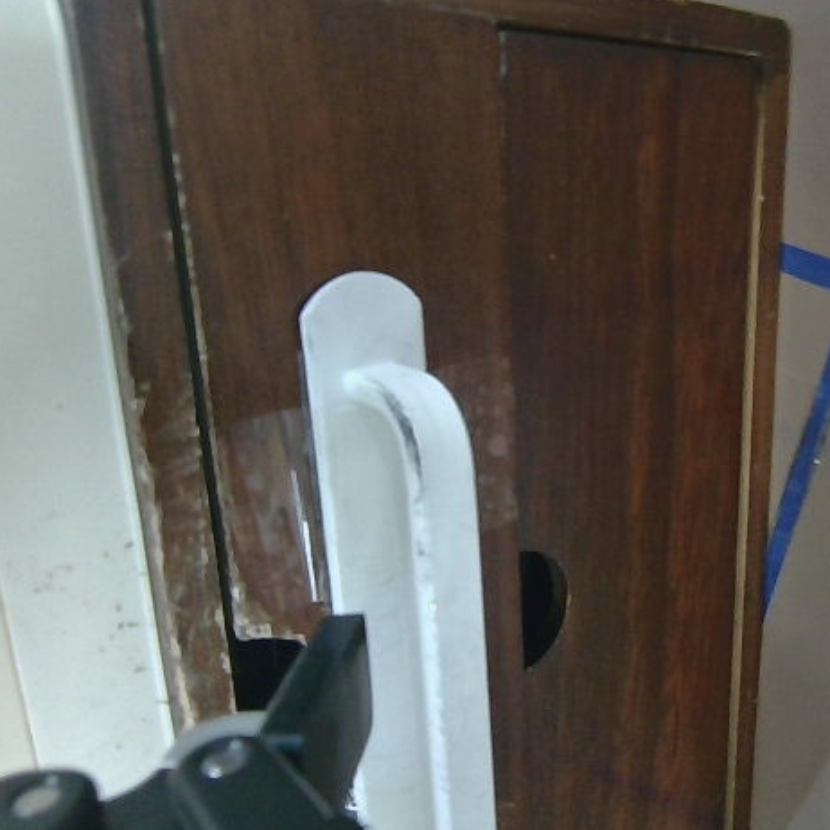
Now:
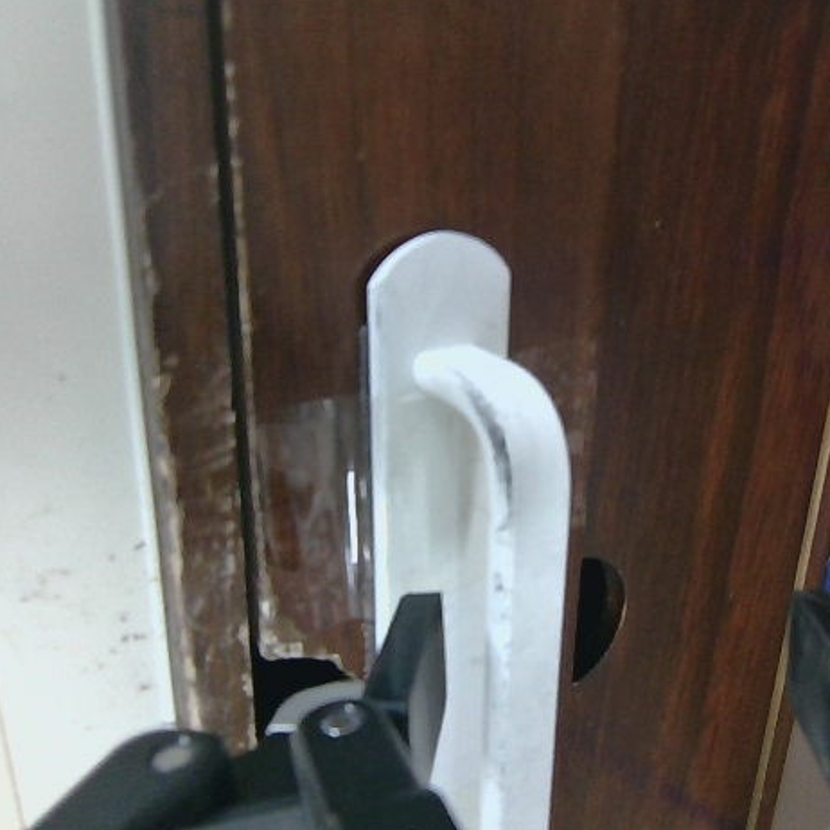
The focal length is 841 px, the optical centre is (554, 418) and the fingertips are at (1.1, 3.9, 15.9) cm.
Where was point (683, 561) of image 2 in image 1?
[620, 553]
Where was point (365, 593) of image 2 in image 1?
[321, 579]
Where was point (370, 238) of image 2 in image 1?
[300, 280]
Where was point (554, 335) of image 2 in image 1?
[468, 353]
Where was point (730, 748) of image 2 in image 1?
[694, 735]
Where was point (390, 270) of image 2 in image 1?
[316, 304]
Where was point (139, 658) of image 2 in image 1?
[133, 643]
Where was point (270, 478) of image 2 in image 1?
[232, 481]
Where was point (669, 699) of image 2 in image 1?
[625, 686]
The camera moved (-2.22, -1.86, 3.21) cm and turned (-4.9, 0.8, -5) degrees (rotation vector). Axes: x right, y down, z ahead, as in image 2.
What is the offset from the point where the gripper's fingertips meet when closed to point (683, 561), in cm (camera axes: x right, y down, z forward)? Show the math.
Same point in image 1: (620, 553)
Lens distortion: small
Without the rotation = (620, 553) rotated by (4.9, -0.8, 5) degrees = (599, 485)
Shift in x = 599 - 683 = -84 px
Pixels from centre = 599 - 554 = 45 px
Depth = (focal length * move right - pixels from centre * move ahead) / shift = (841 * (-2.22) - 45 * 3.21) / (-84) = (-1867.02 - 144.45) / (-84) = -2011.47 / (-84) = 23.9 cm
Right of the camera = (x - centre x) * depth / focal length = (683 - 554) * 23.9 / 841 = 3.7 cm
Down from the camera = (y - centre y) * depth / focal length = (561 - 418) * 23.9 / 841 = 4.1 cm
From the fingertips = (right, down, depth) - fingertips = (3.7, 4.1, 23.9) - (1.1, 3.9, 15.9) = (2.6, 0.2, 8.0) cm
Between the fingers? no
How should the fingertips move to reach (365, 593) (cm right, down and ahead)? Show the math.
Same point in image 1: (321, 579)
Lens distortion: small
Without the rotation = (321, 579) rotated by (4.9, -0.8, 5) degrees = (301, 485)
Shift in y = 485 - 593 = -108 px
Pixels from centre = 485 - 418 = 67 px
Depth = (focal length * move down - pixels from centre * move ahead) / shift = (841 * (-1.86) - 67 * 3.21) / (-108) = (-1564.26 - 215.07) / (-108) = -1779.33 / (-108) = 16.5 cm
Right of the camera = (x - centre x) * depth / focal length = (365 - 554) * 16.5 / 841 = -3.7 cm
Down from the camera = (y - centre y) * depth / focal length = (593 - 418) * 16.5 / 841 = 3.4 cm
From the fingertips = (right, down, depth) - fingertips = (-3.7, 3.4, 16.5) - (1.1, 3.9, 15.9) = (-4.8, -0.5, 0.6) cm
Between the fingers? maybe
